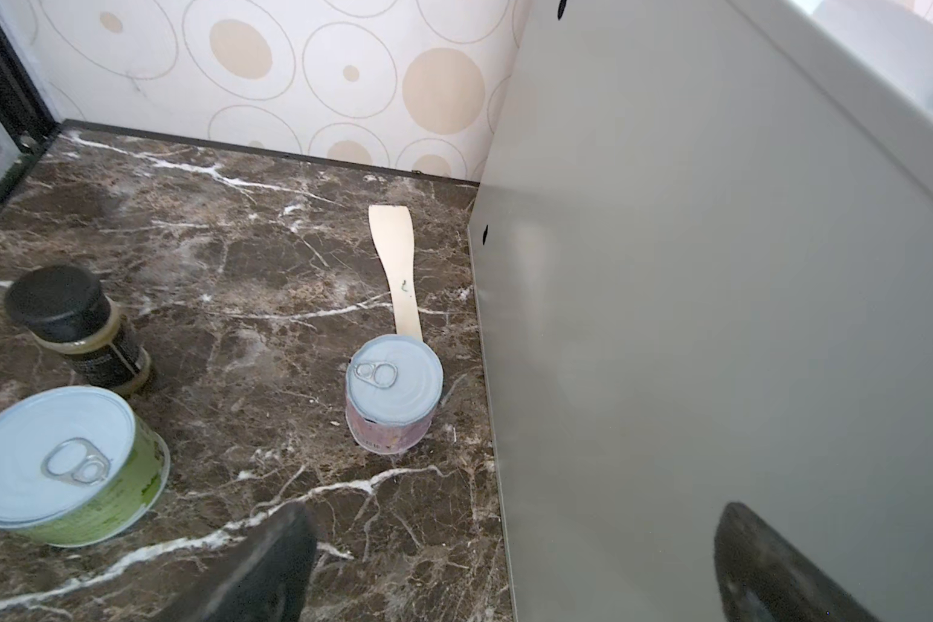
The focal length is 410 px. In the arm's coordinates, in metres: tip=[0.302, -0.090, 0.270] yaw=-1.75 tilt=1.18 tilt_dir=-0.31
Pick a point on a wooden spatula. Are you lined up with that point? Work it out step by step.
Wooden spatula: pixel (396, 266)
Where the gripper would land if lowered vertically: (396, 620)
Gap right in the image: about -0.052 m
Gap up in the image: about 0.300 m
Image right, in the arm's axes = (cos(yaw), sin(yaw)) = (cos(-1.75), sin(-1.75)) = (-0.178, -0.984)
Image up, in the arm's axes = (-sin(yaw), cos(yaw)) = (0.984, -0.178)
Move = gap right * image right + gap up * image up = -0.052 * (-0.178, -0.984) + 0.300 * (0.984, -0.178) = (0.304, -0.002) m
Goal = tip + move = (0.302, -0.090) + (0.304, -0.002) = (0.606, -0.092) m
Distance to move = sqrt(0.304^2 + (-0.002)^2) = 0.304 m
Lined up (within 0.02 m)? 0.304 >= 0.02, so no
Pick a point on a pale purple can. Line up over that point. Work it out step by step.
Pale purple can: pixel (393, 391)
Where the gripper would land if lowered vertically: (396, 620)
Gap right in the image: about -0.031 m
Gap up in the image: about 0.131 m
Image right, in the arm's axes = (cos(yaw), sin(yaw)) = (cos(-1.75), sin(-1.75)) = (-0.178, -0.984)
Image up, in the arm's axes = (-sin(yaw), cos(yaw)) = (0.984, -0.178)
Move = gap right * image right + gap up * image up = -0.031 * (-0.178, -0.984) + 0.131 * (0.984, -0.178) = (0.134, 0.007) m
Goal = tip + move = (0.302, -0.090) + (0.134, 0.007) = (0.436, -0.083) m
Distance to move = sqrt(0.134^2 + 0.007^2) = 0.134 m
Lined up to begin with (within 0.02 m)? 0.134 >= 0.02, so no
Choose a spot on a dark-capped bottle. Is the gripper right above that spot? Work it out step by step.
Dark-capped bottle: pixel (73, 325)
Where the gripper would land if lowered vertically: (396, 620)
Gap right in the image: about -0.222 m
Gap up in the image: about 0.125 m
Image right, in the arm's axes = (cos(yaw), sin(yaw)) = (cos(-1.75), sin(-1.75)) = (-0.178, -0.984)
Image up, in the arm's axes = (-sin(yaw), cos(yaw)) = (0.984, -0.178)
Move = gap right * image right + gap up * image up = -0.222 * (-0.178, -0.984) + 0.125 * (0.984, -0.178) = (0.163, 0.196) m
Goal = tip + move = (0.302, -0.090) + (0.163, 0.196) = (0.465, 0.106) m
Distance to move = sqrt(0.163^2 + 0.196^2) = 0.255 m
Lined up (within 0.02 m)? 0.255 >= 0.02, so no
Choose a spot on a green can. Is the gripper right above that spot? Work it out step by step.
Green can: pixel (58, 464)
Where the gripper would land if lowered vertically: (396, 620)
Gap right in the image: about -0.207 m
Gap up in the image: about 0.062 m
Image right, in the arm's axes = (cos(yaw), sin(yaw)) = (cos(-1.75), sin(-1.75)) = (-0.178, -0.984)
Image up, in the arm's axes = (-sin(yaw), cos(yaw)) = (0.984, -0.178)
Move = gap right * image right + gap up * image up = -0.207 * (-0.178, -0.984) + 0.062 * (0.984, -0.178) = (0.098, 0.193) m
Goal = tip + move = (0.302, -0.090) + (0.098, 0.193) = (0.400, 0.103) m
Distance to move = sqrt(0.098^2 + 0.193^2) = 0.216 m
Lined up (within 0.02 m)? 0.216 >= 0.02, so no
